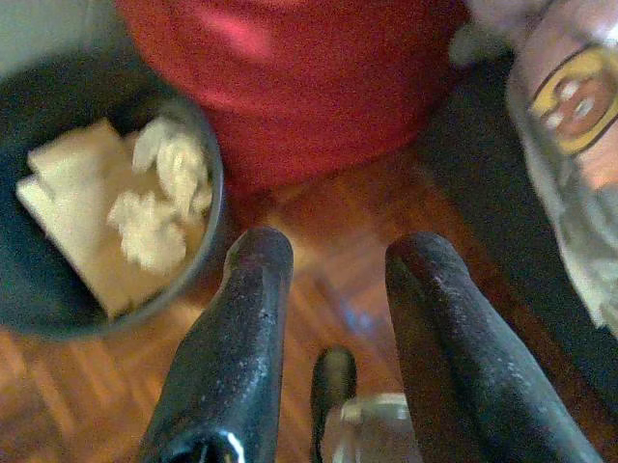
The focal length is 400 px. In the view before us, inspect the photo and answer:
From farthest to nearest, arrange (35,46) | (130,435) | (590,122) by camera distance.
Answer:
1. (130,435)
2. (35,46)
3. (590,122)

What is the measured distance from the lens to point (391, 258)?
0.326 ft

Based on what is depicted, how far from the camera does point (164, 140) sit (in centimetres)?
49.9

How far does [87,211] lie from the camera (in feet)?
1.650

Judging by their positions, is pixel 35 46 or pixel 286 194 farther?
pixel 286 194

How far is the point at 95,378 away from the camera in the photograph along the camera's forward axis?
2.027 feet

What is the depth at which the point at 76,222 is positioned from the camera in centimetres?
49.8

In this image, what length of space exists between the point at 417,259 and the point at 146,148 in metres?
0.500

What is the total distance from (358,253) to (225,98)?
0.360 meters

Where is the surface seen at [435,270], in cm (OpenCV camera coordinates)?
(2.6, 0.8, 8.0)

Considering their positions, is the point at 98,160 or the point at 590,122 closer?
the point at 590,122

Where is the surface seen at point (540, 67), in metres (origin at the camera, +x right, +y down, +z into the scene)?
(0.187, -0.134, 0.314)

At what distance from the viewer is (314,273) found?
654mm

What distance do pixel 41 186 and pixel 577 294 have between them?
648mm

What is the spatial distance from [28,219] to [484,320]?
0.573m

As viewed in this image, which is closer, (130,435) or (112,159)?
(112,159)

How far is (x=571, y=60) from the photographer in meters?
0.293

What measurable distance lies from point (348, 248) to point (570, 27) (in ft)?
1.421

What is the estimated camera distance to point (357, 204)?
26.57 inches

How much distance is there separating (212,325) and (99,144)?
0.517 metres

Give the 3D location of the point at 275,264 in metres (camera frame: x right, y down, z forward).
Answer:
(-0.007, 0.007, 0.083)

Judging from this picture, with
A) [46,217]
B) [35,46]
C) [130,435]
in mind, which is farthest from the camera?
[130,435]

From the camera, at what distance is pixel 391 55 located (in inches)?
15.58
